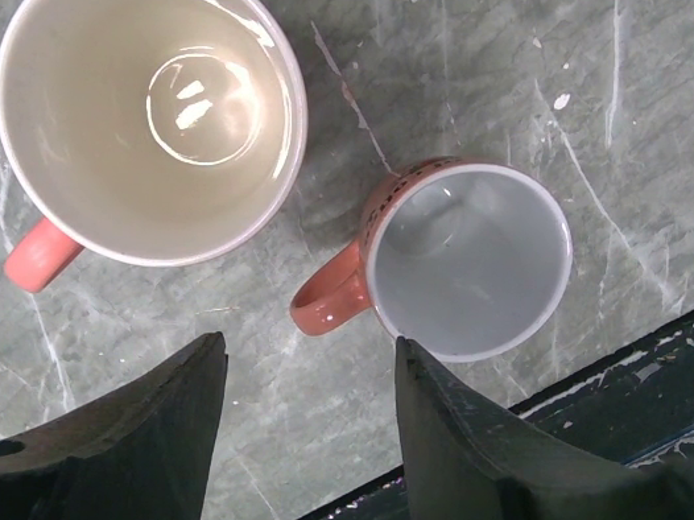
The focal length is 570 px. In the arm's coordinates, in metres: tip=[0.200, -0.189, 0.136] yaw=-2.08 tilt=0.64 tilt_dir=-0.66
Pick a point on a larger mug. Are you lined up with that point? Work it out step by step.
Larger mug: at (153, 97)
Where the gripper would land, going straight down: (291, 250)
Offset right in the image ≈ -0.058 m
Offset up in the image ≈ 0.069 m
Image right, in the arm's axes = (cos(yaw), sin(yaw)) = (cos(-2.08), sin(-2.08)) = (-0.487, -0.873)
Image up, in the arm's axes = (-sin(yaw), cos(yaw)) = (0.873, -0.487)
Move = offset right * image right + offset up * image up = -0.058 * (-0.487, -0.873) + 0.069 * (0.873, -0.487) = (0.088, 0.017) m
Target = tip + move = (0.200, -0.189) + (0.088, 0.017) = (0.288, -0.172) m
Distance to move = sqrt(0.088^2 + 0.017^2) = 0.090 m
Lined up (within 0.02 m)? 0.090 >= 0.02, so no
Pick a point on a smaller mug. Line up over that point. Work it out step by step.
Smaller mug: at (455, 258)
Where the gripper would land, going straight down: (291, 250)
Offset right in the image ≈ 0.074 m
Offset up in the image ≈ -0.001 m
Image right, in the arm's axes = (cos(yaw), sin(yaw)) = (cos(-2.08), sin(-2.08)) = (-0.487, -0.873)
Image up, in the arm's axes = (-sin(yaw), cos(yaw)) = (0.873, -0.487)
Move = offset right * image right + offset up * image up = 0.074 * (-0.487, -0.873) + (-0.001) * (0.873, -0.487) = (-0.037, -0.064) m
Target = tip + move = (0.200, -0.189) + (-0.037, -0.064) = (0.163, -0.253) m
Distance to move = sqrt((-0.037)^2 + (-0.064)^2) = 0.074 m
Lined up to begin with (within 0.02 m)? 0.074 >= 0.02, so no
